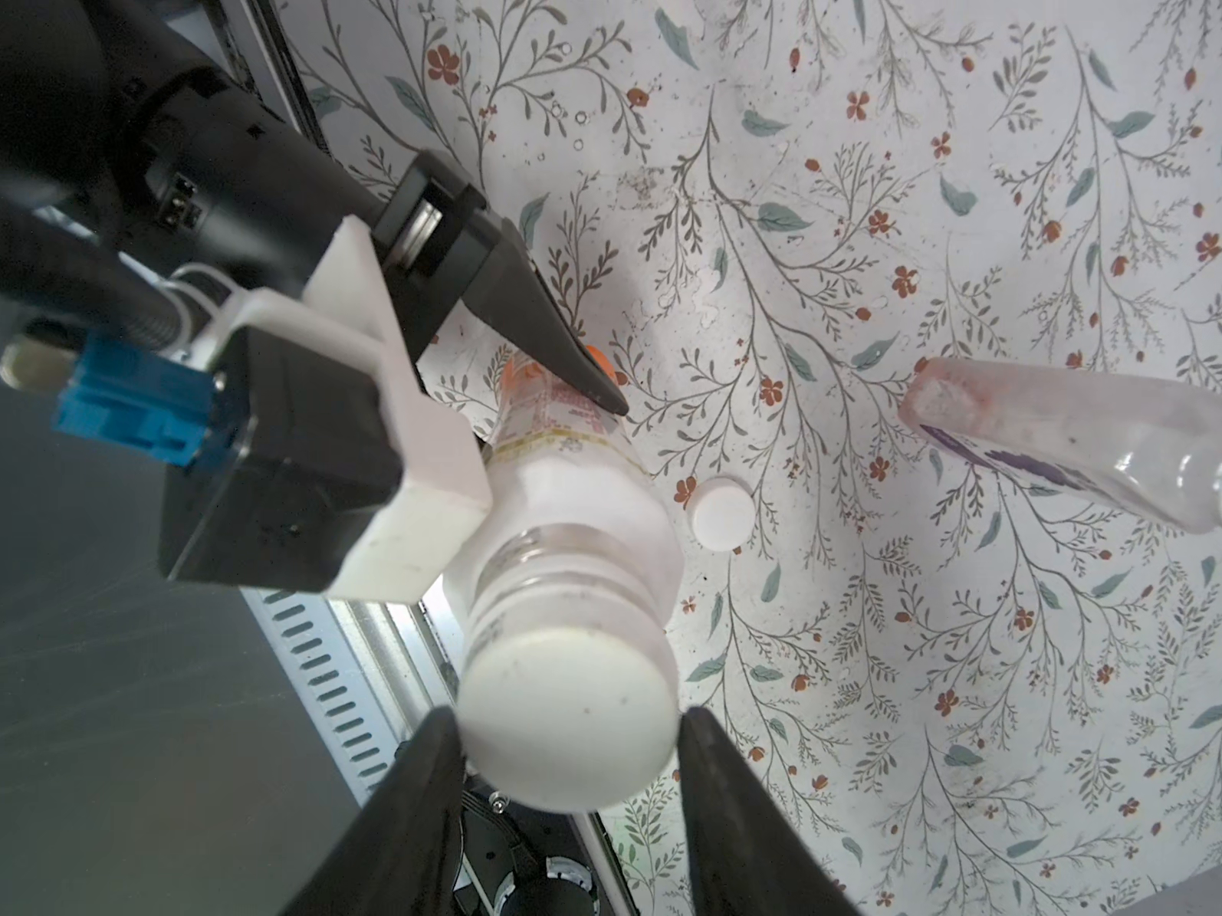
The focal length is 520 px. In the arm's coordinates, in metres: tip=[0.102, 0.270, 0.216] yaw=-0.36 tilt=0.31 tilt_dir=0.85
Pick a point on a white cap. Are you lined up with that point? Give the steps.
White cap: pixel (569, 696)
Going straight down, the gripper lands at: (573, 740)
Offset right in the picture ~ -0.001 m
Offset up in the picture ~ 0.014 m
Picture right, in the arm's axes = (cos(yaw), sin(yaw)) = (cos(-0.36), sin(-0.36)) = (0.936, -0.352)
Picture up, in the arm's axes = (-sin(yaw), cos(yaw)) = (0.352, 0.936)
Move = offset right * picture right + offset up * picture up = -0.001 * (0.936, -0.352) + 0.014 * (0.352, 0.936) = (0.004, 0.013) m
New position = tip + move = (0.102, 0.270) + (0.004, 0.013) = (0.106, 0.283) m
Length of the move = sqrt(0.004**2 + 0.013**2) = 0.014 m
Lined up (within 0.02 m)? 0.014 < 0.02, so yes
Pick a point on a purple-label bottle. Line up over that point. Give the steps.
Purple-label bottle: pixel (1084, 451)
Going straight down, the gripper lands at: (573, 740)
Offset right in the picture ~ 0.221 m
Offset up in the picture ~ 0.029 m
Picture right, in the arm's axes = (cos(yaw), sin(yaw)) = (cos(-0.36), sin(-0.36)) = (0.936, -0.352)
Picture up, in the arm's axes = (-sin(yaw), cos(yaw)) = (0.352, 0.936)
Move = offset right * picture right + offset up * picture up = 0.221 * (0.936, -0.352) + 0.029 * (0.352, 0.936) = (0.217, -0.051) m
New position = tip + move = (0.102, 0.270) + (0.217, -0.051) = (0.319, 0.219) m
Length of the move = sqrt(0.217**2 + (-0.051)**2) = 0.223 m
Lined up before the move (within 0.02 m)? 0.223 >= 0.02, so no
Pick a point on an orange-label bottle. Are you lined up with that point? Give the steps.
Orange-label bottle: pixel (581, 523)
Going straight down, the gripper lands at: (573, 740)
Offset right in the picture ~ 0.004 m
Offset up in the picture ~ 0.032 m
Picture right, in the arm's axes = (cos(yaw), sin(yaw)) = (cos(-0.36), sin(-0.36)) = (0.936, -0.352)
Picture up, in the arm's axes = (-sin(yaw), cos(yaw)) = (0.352, 0.936)
Move = offset right * picture right + offset up * picture up = 0.004 * (0.936, -0.352) + 0.032 * (0.352, 0.936) = (0.015, 0.029) m
New position = tip + move = (0.102, 0.270) + (0.015, 0.029) = (0.117, 0.299) m
Length of the move = sqrt(0.015**2 + 0.029**2) = 0.033 m
Lined up (within 0.02 m)? 0.033 >= 0.02, so no
